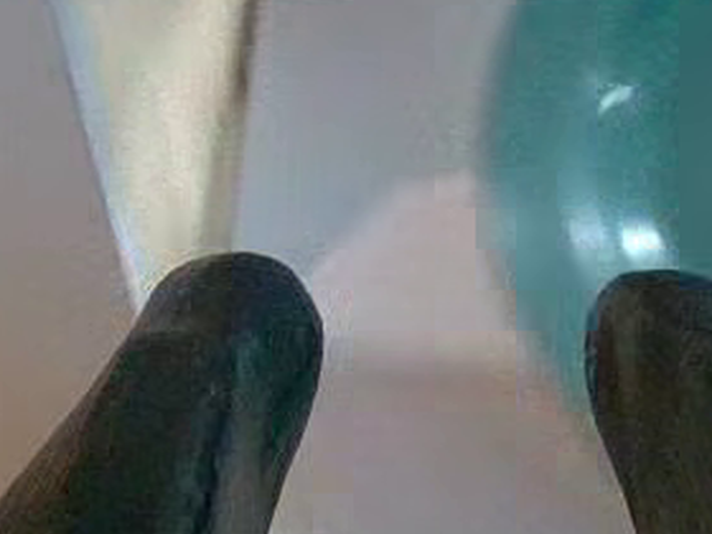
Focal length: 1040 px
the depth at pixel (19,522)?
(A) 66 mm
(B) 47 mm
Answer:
(A)
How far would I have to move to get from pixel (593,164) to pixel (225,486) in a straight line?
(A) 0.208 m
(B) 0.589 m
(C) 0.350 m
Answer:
(A)
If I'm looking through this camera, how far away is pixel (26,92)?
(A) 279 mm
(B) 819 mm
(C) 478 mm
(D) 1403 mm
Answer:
(A)
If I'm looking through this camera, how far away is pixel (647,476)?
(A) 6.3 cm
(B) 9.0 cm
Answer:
(B)
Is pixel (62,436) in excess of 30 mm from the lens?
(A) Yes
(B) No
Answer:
(A)
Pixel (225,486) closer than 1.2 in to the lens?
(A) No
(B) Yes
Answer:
(A)
